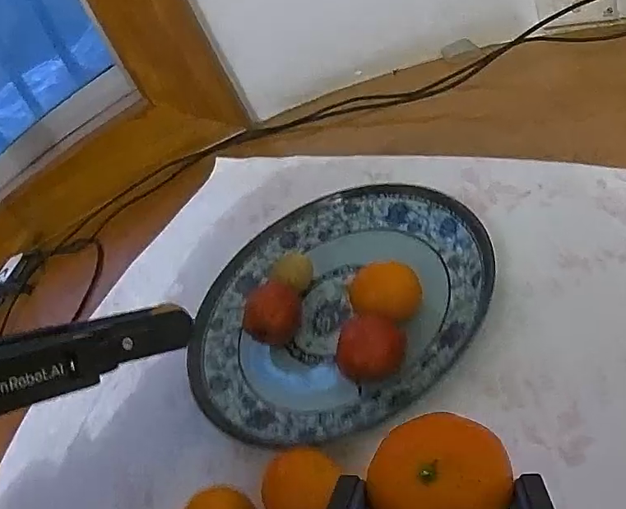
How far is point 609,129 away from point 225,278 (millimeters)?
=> Estimated: 282 mm.
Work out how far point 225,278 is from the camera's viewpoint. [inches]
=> 12.7 in, roughly.
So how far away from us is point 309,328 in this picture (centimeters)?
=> Depth: 27.5 cm.
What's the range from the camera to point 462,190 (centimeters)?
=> 31.5 cm.
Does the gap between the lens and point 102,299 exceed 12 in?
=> Yes
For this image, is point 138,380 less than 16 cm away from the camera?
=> No
